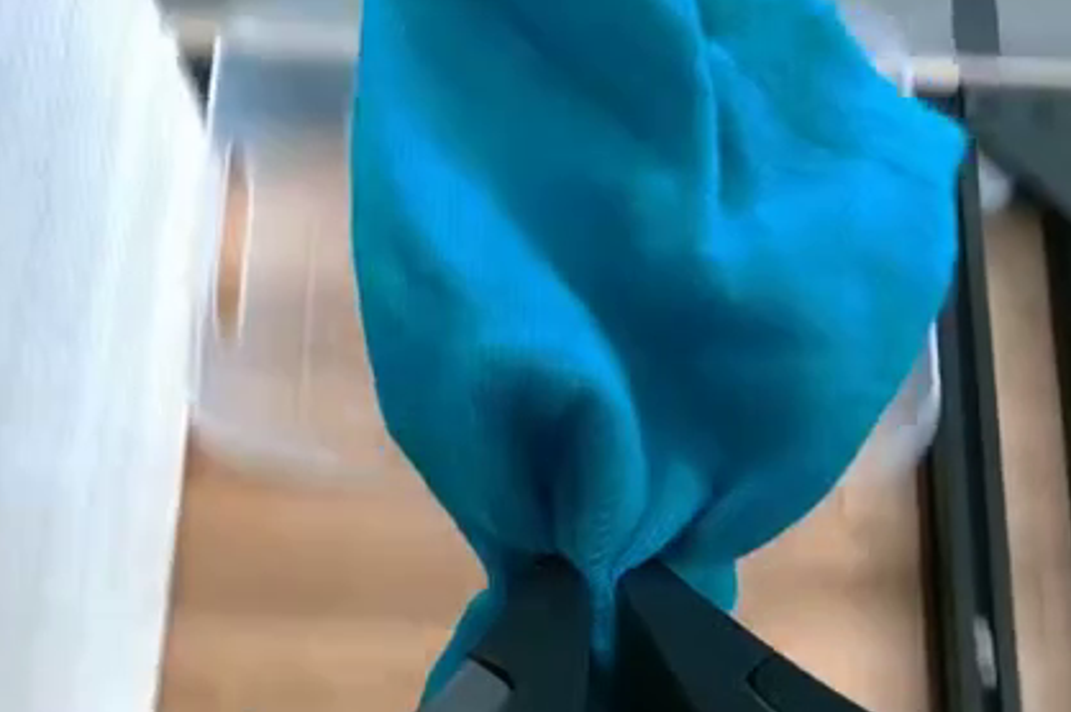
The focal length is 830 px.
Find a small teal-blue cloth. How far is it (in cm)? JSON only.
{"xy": [641, 259], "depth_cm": 10.7}
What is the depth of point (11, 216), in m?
0.172
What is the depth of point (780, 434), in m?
0.105
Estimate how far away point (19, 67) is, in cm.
17.1
